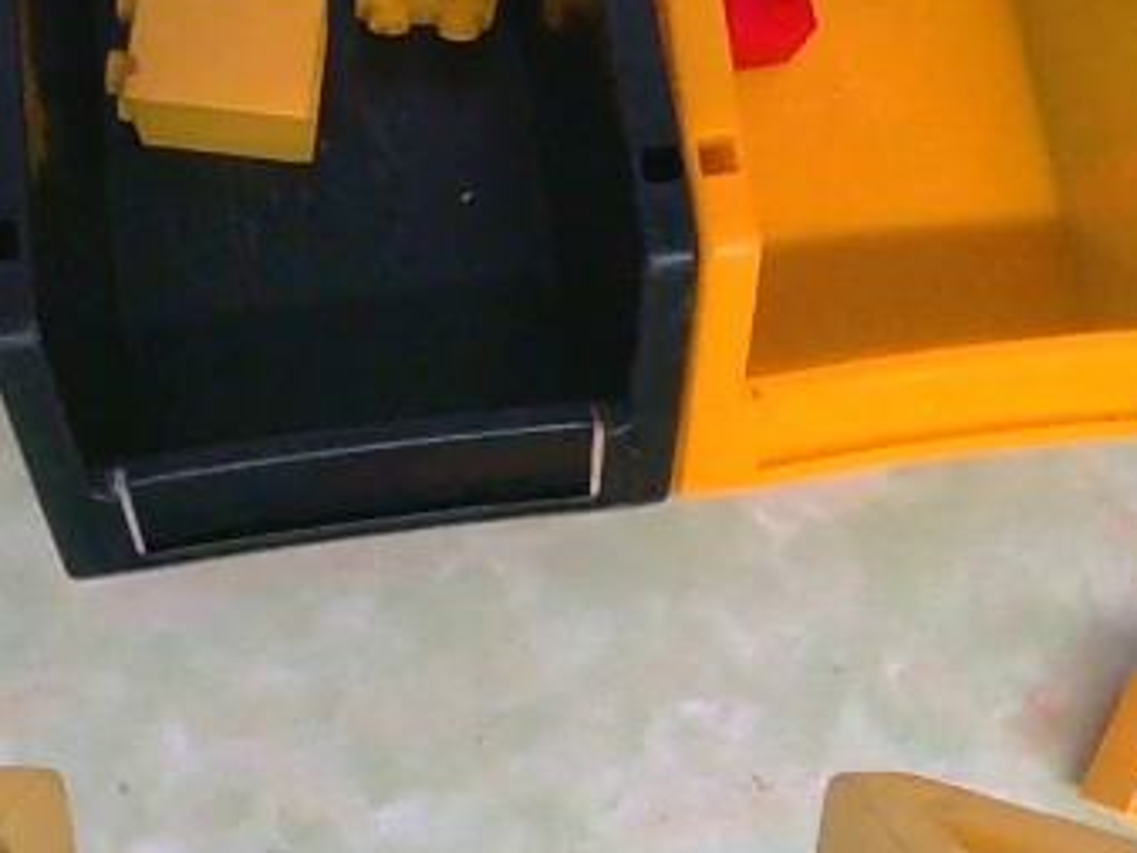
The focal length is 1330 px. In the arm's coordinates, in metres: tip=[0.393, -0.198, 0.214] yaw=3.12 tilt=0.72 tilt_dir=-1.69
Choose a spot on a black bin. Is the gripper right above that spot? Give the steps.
Black bin: at (362, 493)
Spot straight below the gripper: (370, 662)
Gap right in the picture ≈ -0.004 m
Gap up in the picture ≈ 0.034 m
Picture right, in the arm's axes = (cos(yaw), sin(yaw)) = (cos(3.12), sin(3.12)) = (-1.000, 0.022)
Picture up, in the arm's axes = (-sin(yaw), cos(yaw)) = (-0.022, -1.000)
Move = gap right × picture right + gap up × picture up = -0.004 × (-1.000, 0.022) + 0.034 × (-0.022, -1.000) = (0.003, -0.034) m
Target = tip + move = (0.393, -0.198) + (0.003, -0.034) = (0.396, -0.232) m
Distance to move = √(0.003² + (-0.034)²) = 0.034 m
Lined up (within 0.02 m)? 0.034 ≥ 0.02, so no
